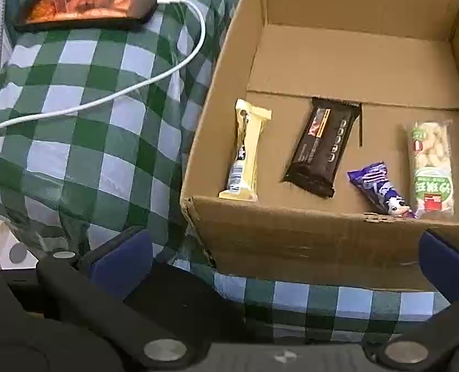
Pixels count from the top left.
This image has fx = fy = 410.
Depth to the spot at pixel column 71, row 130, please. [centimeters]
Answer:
31.6 cm
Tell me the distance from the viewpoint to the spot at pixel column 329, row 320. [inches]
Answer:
14.9 in
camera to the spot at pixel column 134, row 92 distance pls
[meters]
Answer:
0.356 m
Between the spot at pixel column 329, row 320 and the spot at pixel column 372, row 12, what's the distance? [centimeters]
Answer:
38.6 cm
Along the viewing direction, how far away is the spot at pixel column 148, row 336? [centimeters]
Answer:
6.9 cm
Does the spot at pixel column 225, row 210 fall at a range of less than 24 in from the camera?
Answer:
Yes
